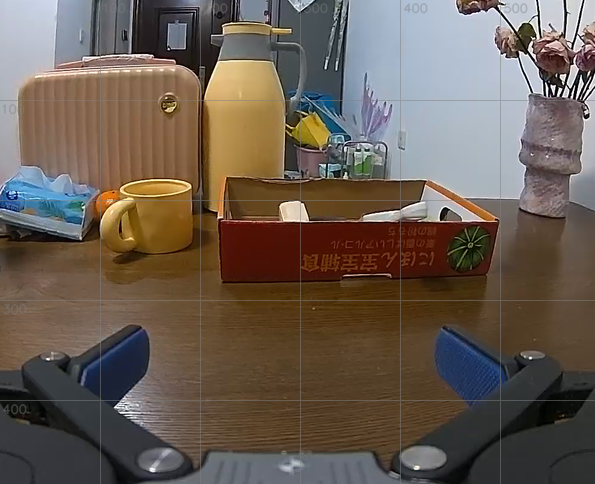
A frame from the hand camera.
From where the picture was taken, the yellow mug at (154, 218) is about 53 cm away.
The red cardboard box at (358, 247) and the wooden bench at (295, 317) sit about 11 cm from each other.
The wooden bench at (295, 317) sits 42 cm from the camera.
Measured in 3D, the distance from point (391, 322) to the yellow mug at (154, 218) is 31 cm.
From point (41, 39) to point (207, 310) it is 278 cm.
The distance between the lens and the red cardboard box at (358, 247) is 48 cm.
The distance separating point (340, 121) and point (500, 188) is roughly 156 cm.
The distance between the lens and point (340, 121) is 273 cm.
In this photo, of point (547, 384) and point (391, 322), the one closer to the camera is point (547, 384).
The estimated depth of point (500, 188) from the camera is 133 cm.
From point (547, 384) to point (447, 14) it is 184 cm.
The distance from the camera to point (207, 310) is 42 cm.
